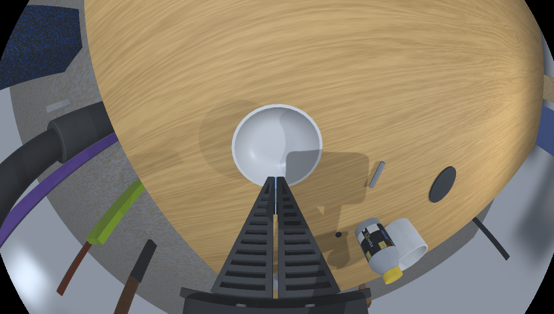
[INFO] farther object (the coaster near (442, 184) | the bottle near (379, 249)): coaster
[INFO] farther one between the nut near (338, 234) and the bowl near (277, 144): nut
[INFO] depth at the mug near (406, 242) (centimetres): 24
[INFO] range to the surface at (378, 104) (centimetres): 19
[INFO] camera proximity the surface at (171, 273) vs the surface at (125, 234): surface at (125, 234)
